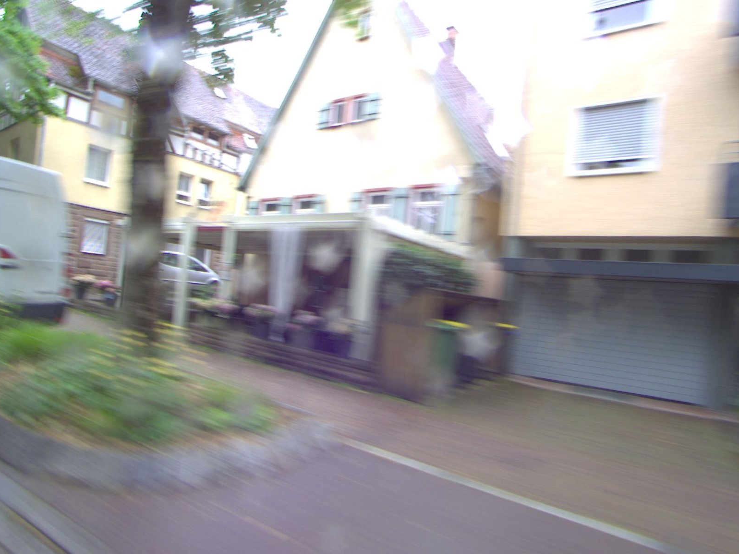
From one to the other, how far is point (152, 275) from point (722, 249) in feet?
30.3

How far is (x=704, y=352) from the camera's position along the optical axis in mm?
8413

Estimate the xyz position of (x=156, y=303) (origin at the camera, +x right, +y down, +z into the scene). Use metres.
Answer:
(-2.08, 0.24, 4.36)

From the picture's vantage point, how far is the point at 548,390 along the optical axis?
340 inches

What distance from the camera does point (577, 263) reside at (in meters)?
8.49

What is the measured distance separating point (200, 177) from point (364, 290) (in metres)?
15.9

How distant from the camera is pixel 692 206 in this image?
858cm

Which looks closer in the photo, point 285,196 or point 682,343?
point 682,343

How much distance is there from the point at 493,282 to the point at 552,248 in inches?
61.1

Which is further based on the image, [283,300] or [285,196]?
[285,196]

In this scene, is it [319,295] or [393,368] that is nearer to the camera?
[393,368]

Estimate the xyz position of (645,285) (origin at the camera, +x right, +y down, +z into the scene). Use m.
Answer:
(5.30, 0.16, 8.96)

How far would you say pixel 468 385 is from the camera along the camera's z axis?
25.2 feet

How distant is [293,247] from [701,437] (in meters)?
6.48

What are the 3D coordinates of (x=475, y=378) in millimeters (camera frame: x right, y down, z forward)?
(1865, 1729, 8077)

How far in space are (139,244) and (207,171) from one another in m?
17.6

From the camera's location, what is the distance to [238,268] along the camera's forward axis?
18.0m

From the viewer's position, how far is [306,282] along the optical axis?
506 inches

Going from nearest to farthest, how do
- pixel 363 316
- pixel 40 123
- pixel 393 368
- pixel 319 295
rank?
pixel 393 368
pixel 363 316
pixel 319 295
pixel 40 123

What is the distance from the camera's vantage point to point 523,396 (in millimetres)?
7641

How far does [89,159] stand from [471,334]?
16259mm

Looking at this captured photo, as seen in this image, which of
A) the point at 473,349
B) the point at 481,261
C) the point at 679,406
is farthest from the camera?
the point at 481,261

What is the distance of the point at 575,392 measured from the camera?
28.2 ft
